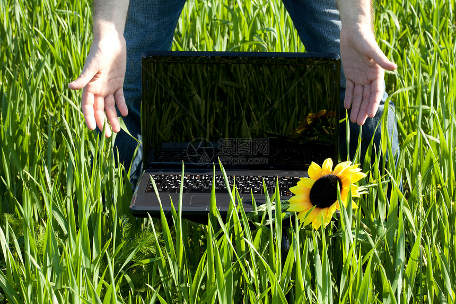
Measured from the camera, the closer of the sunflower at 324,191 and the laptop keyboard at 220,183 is the sunflower.
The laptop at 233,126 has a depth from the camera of 4.3 feet.
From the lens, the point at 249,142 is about 4.3 feet away.
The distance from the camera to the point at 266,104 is 4.2 feet.
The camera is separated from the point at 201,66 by 4.2 feet.
